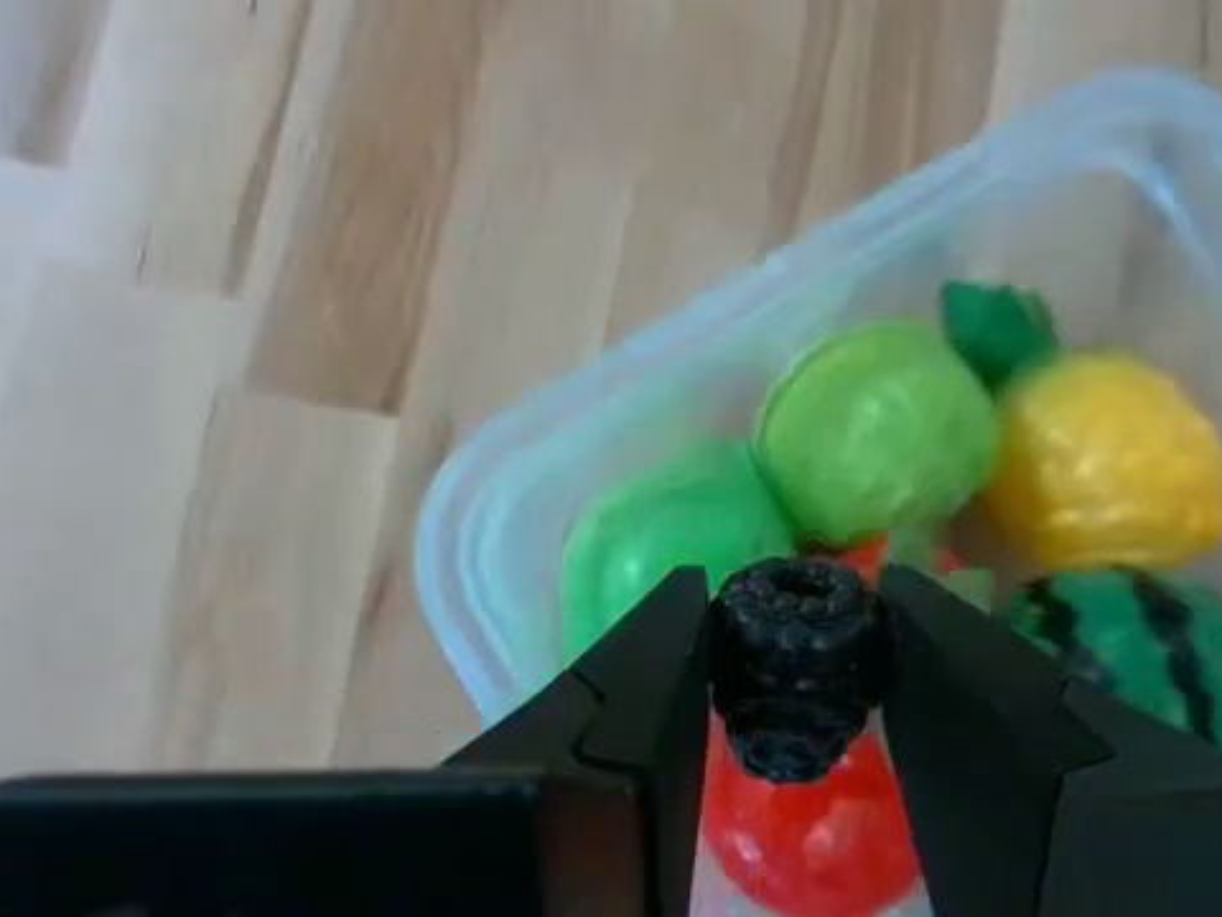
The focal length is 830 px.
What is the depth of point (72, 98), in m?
0.201
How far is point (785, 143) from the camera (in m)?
0.217
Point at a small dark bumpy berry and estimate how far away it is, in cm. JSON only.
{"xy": [803, 627], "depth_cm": 9.3}
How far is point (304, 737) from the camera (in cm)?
19.8
